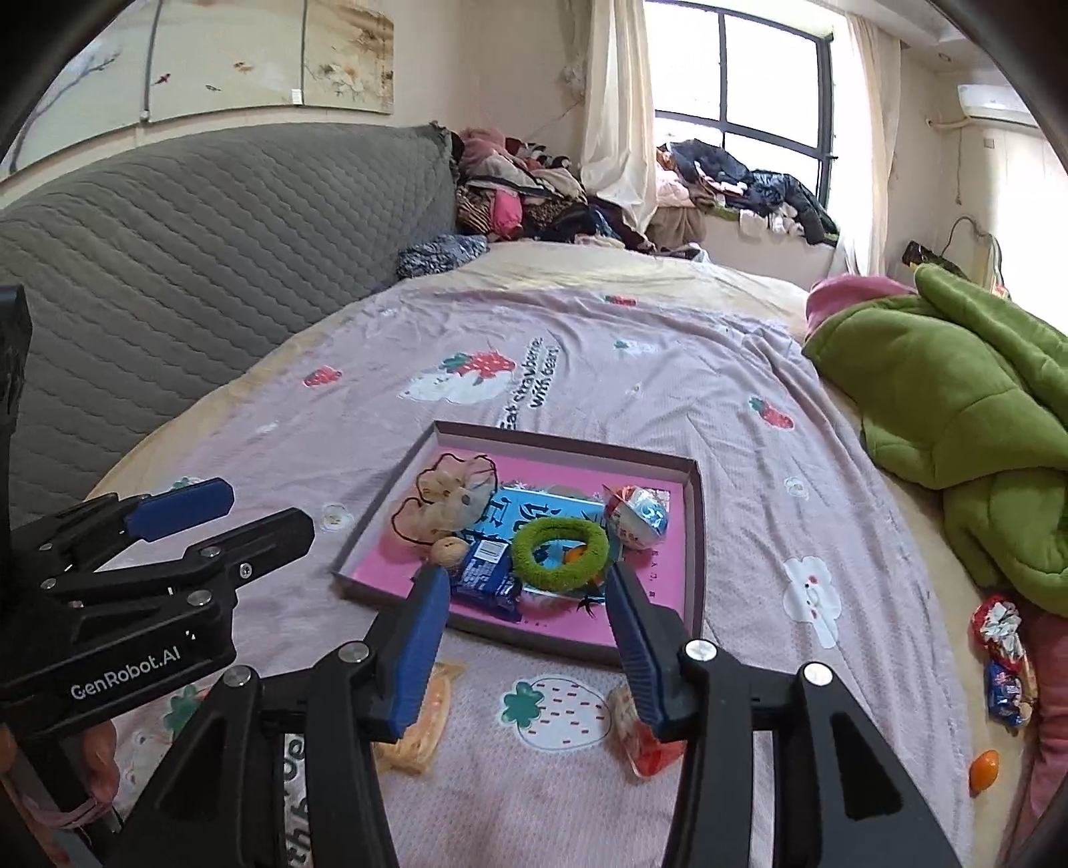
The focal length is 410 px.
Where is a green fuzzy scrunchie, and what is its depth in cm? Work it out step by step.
Pixel: (569, 577)
Endpoints: (511, 554), (608, 554)
Size in the image = 608 - 511 = 97 px
Real size ~ 7.3 cm
Distance from the camera = focal length * real size / size in the image = 410 * 7.3 / 97 = 30.9 cm
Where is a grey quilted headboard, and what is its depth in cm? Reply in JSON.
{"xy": [231, 266], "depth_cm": 62.0}
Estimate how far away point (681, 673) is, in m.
0.072
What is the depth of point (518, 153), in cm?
166.6
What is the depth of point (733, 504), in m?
0.397
